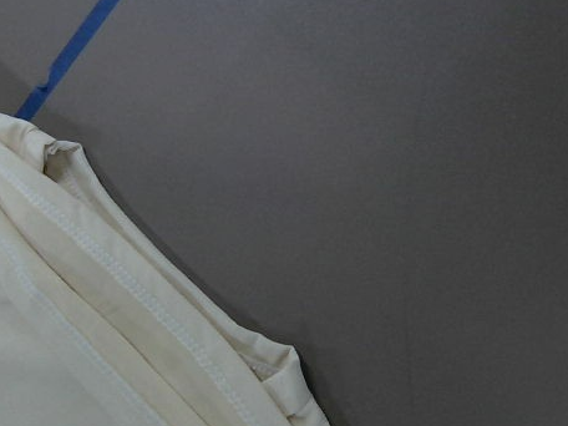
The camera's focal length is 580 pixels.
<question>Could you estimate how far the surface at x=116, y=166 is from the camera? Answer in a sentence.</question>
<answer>The z-distance from the camera to the surface at x=116, y=166 is 292 mm.</answer>
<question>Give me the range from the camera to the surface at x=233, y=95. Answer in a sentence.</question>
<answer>The depth at the surface at x=233, y=95 is 275 mm.</answer>
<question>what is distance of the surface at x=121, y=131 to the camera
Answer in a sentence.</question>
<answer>In camera coordinates, the surface at x=121, y=131 has a depth of 292 mm.</answer>
